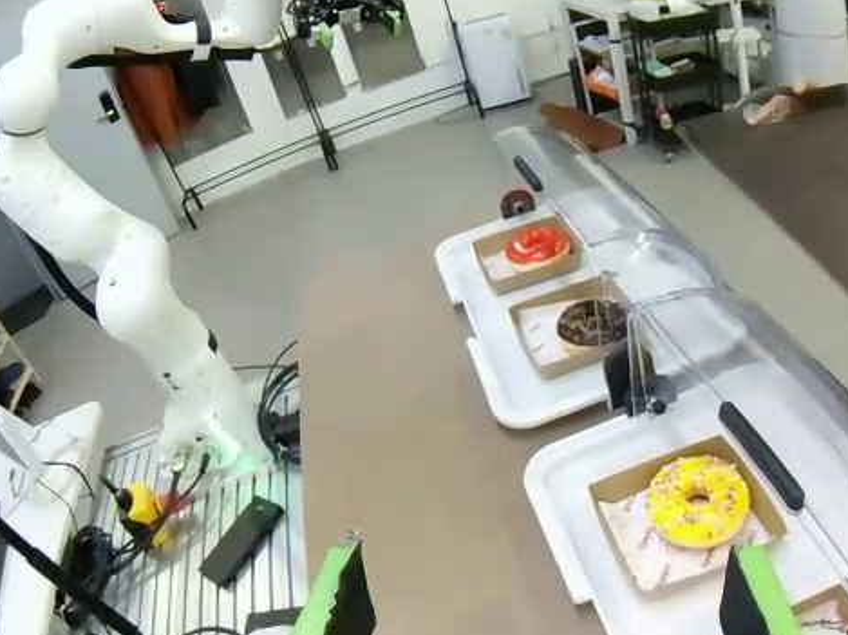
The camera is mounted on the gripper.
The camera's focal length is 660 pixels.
To move the chocolate donut at (593, 322) toward the middle of the image, do I slide it left or right?
Answer: left
Rejecting the object shown lower in the frame, which of the yellow donut at (698, 494) or the chocolate donut at (593, 322) would be chosen?
Answer: the chocolate donut
